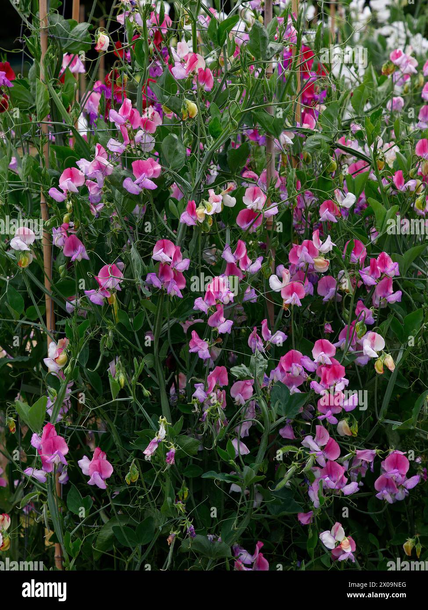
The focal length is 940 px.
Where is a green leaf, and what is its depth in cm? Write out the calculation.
Location: (206, 547)
Edge pixels: (182, 542), (231, 552)
Size in pixels = √((231 - 182)² + (552 - 542)²) = 50 px
Real size ≈ 4.1 cm
Distance from the camera = focal length × real size / size in pixels = 940 × 4.1 / 50 = 77.1 cm
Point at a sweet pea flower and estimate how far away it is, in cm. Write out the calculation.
Location: (395, 478)
Edge pixels: (390, 503), (401, 451)
Size in pixels = √((401 - 390)² + (503 - 451)²) = 53 px
Real size ≈ 4.6 cm
Distance from the camera = focal length × real size / size in pixels = 940 × 4.6 / 53 = 81.6 cm
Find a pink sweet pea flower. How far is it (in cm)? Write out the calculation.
Location: (50, 447)
Edge pixels: (44, 425), (52, 471)
Size in pixels = √((52 - 44)² + (471 - 425)²) = 47 px
Real size ≈ 3.7 cm
Distance from the camera = focal length × real size / size in pixels = 940 × 3.7 / 47 = 74.0 cm
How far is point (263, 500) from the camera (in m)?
0.799
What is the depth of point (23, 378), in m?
0.901
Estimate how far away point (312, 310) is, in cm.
87.5
